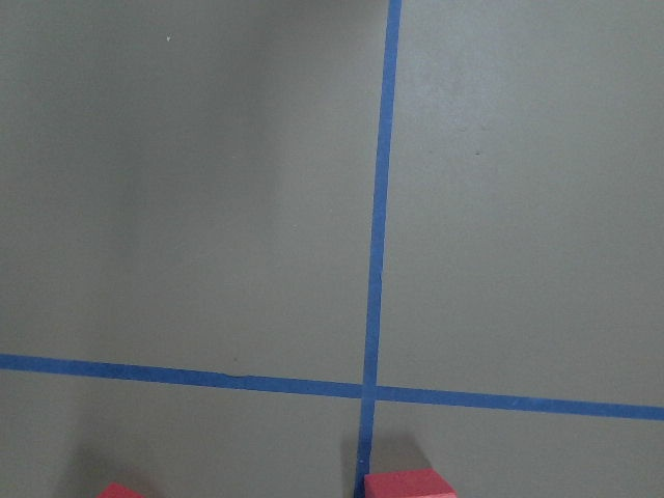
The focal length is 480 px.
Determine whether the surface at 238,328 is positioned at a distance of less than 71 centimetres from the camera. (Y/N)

Y.

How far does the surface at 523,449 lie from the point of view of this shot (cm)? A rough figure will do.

About 35 centimetres.

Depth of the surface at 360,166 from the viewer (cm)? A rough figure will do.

About 36 centimetres.

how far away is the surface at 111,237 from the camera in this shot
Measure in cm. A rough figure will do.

About 34 centimetres.

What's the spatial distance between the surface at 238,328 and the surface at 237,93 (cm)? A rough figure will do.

About 17 centimetres.

